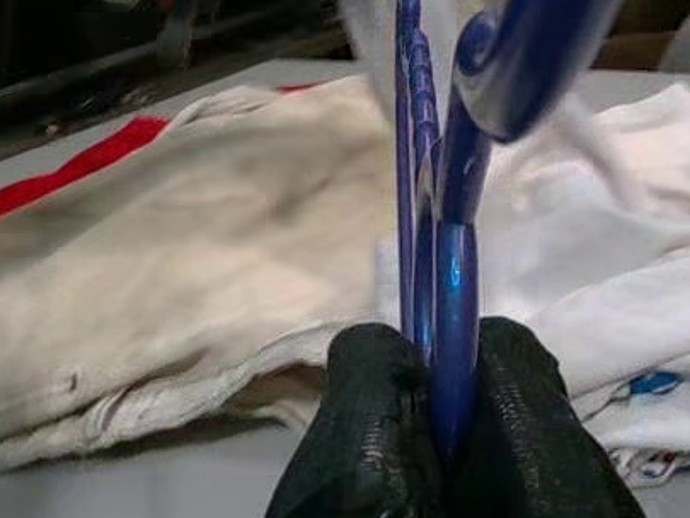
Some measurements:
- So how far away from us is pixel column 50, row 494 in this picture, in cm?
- approx. 32.1 cm
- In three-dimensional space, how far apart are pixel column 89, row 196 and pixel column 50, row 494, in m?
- approx. 0.210 m
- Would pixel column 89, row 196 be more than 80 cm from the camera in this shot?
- no
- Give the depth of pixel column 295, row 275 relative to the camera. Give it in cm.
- approx. 37.6 cm
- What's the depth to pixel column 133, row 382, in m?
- approx. 0.342 m
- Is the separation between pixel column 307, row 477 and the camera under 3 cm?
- no
